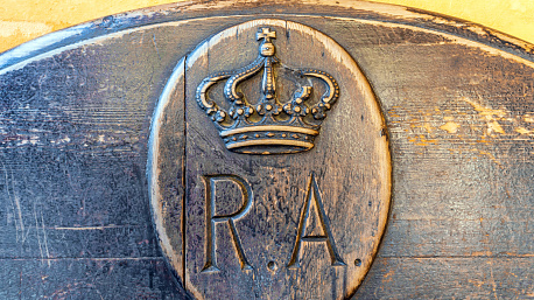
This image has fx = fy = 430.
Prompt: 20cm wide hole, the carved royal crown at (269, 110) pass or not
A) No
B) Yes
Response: B

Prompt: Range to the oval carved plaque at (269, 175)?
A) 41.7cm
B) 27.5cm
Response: A

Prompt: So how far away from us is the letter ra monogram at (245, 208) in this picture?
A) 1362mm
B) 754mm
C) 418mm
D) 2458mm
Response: C

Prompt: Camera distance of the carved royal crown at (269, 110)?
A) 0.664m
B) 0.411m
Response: B

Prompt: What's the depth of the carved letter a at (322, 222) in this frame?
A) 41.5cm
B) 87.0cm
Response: A

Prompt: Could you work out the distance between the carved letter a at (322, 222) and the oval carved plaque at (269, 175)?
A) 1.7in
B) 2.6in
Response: B

